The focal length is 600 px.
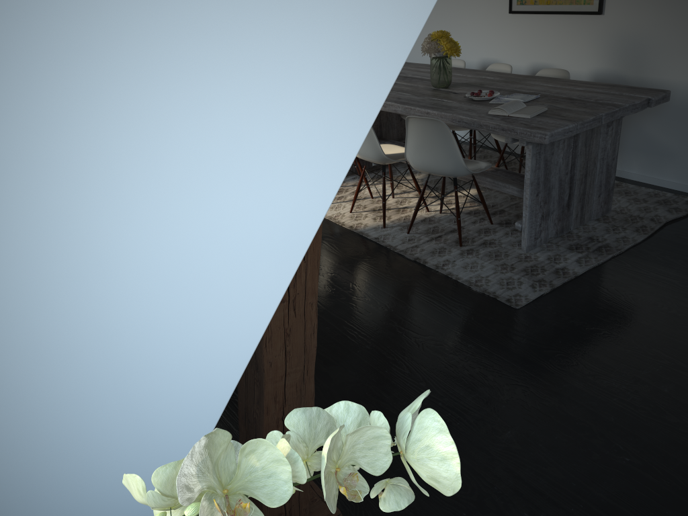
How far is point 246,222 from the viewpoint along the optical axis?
63 cm

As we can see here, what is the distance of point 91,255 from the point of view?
54cm

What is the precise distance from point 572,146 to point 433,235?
0.97 m

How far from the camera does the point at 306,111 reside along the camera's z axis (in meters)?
0.63

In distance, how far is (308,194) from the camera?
665mm

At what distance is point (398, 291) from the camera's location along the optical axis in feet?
10.5

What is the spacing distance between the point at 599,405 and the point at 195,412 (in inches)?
79.7

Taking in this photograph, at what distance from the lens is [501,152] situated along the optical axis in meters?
4.32

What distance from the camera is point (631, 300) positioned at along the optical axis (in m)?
2.93

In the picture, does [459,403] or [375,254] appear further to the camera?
[375,254]

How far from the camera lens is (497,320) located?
2868 mm

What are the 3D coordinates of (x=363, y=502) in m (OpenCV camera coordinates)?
(0.06, 0.81, 1.97)

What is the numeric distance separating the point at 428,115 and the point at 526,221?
33.1 inches

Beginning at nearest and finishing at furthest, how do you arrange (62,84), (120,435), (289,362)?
(62,84), (120,435), (289,362)

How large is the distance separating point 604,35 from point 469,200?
1491 millimetres

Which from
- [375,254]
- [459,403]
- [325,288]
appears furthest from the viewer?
[375,254]

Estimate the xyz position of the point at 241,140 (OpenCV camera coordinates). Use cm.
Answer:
(-10, -12, 60)

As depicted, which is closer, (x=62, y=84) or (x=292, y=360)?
(x=62, y=84)

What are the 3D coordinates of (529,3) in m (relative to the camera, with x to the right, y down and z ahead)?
(1.42, -1.96, 4.58)

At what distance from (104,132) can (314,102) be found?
22 centimetres

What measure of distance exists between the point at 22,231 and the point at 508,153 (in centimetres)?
505

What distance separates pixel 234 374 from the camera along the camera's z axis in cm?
68

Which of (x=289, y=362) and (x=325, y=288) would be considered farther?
(x=325, y=288)
